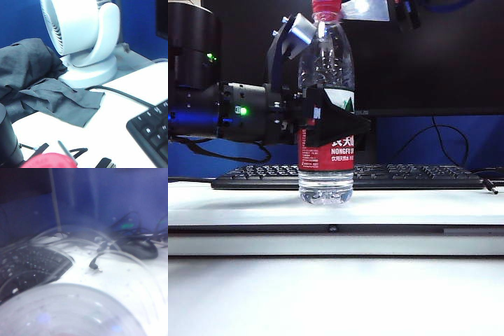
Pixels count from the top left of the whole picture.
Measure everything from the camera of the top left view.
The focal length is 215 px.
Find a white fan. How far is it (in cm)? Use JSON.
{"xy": [80, 26], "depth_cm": 50.5}
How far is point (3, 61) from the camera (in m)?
0.493
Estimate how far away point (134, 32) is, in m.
0.716
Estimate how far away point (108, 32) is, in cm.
51.6
